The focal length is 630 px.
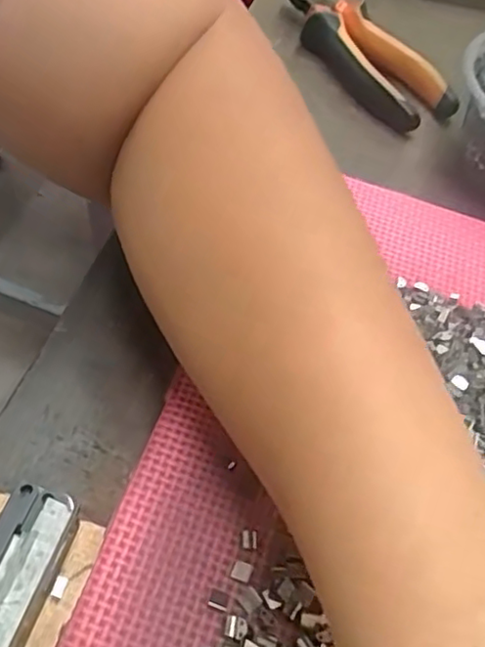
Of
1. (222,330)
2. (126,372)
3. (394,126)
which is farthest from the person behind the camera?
(394,126)

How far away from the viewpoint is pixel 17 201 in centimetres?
124.3

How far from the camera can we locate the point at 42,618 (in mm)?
206

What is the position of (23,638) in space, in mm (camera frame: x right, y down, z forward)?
(-72, 104, 202)

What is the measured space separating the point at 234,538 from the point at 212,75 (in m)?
0.159

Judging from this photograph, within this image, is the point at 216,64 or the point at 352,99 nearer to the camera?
the point at 216,64

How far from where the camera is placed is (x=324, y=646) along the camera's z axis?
201mm

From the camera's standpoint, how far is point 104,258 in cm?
29.1

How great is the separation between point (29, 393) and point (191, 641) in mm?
115

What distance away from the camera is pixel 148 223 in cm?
21.7

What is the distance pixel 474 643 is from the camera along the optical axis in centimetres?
13.6

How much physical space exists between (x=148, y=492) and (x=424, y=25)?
0.456 m

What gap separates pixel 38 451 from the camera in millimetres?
239

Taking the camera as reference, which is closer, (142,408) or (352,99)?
(142,408)

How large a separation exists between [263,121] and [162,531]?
145mm

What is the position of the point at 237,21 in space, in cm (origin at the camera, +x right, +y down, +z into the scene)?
(-0.2, -10.8, 22.7)

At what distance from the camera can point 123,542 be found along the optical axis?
0.213 m

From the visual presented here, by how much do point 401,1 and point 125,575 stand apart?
485mm

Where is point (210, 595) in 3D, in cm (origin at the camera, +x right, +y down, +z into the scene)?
(-1.1, 9.0, 20.8)

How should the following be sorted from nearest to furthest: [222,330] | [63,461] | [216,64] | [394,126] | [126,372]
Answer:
1. [222,330]
2. [216,64]
3. [63,461]
4. [126,372]
5. [394,126]

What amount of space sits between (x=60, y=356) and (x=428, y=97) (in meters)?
0.297

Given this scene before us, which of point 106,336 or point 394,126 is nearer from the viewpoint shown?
point 106,336

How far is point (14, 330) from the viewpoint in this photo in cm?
97.0
